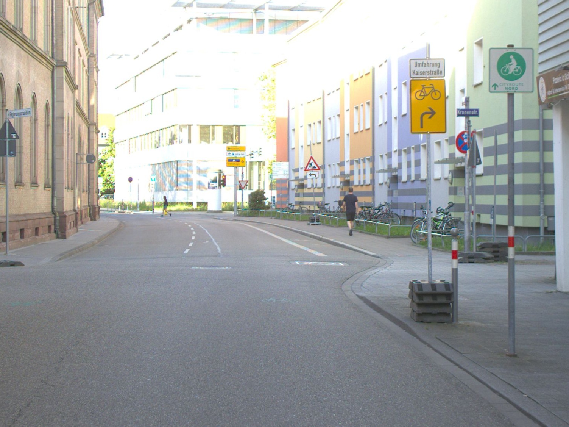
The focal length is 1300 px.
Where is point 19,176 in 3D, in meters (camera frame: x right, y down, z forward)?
(-7.01, -0.96, 34.24)

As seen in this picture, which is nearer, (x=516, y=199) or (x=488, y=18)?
(x=516, y=199)

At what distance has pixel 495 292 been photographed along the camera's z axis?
2083cm

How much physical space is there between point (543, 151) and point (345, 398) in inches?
970

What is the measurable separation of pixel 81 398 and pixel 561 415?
378 centimetres

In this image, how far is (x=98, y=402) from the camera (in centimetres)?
1020

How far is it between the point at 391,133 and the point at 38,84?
26.8 metres

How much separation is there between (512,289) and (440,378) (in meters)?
10.3

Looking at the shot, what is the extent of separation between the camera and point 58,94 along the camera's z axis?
139 ft

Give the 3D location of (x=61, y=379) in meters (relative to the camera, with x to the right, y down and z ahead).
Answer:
(-1.98, 1.47, 11.51)

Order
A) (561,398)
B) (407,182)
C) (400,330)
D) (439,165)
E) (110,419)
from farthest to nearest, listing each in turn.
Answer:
1. (407,182)
2. (439,165)
3. (400,330)
4. (561,398)
5. (110,419)

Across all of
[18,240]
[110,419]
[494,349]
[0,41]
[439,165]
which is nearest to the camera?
[110,419]

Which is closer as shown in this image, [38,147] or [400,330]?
[400,330]

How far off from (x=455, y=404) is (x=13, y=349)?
18.3 feet

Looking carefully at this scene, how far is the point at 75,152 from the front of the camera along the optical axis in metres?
44.1

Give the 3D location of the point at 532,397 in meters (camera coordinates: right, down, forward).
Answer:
(2.01, 1.48, 10.58)

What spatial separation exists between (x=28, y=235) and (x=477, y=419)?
88.5ft

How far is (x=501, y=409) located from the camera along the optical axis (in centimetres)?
1016

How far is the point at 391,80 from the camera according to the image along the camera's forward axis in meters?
61.6

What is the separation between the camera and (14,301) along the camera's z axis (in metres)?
19.8

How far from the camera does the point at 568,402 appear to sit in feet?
34.1

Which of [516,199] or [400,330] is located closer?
[400,330]

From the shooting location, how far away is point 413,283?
23076mm
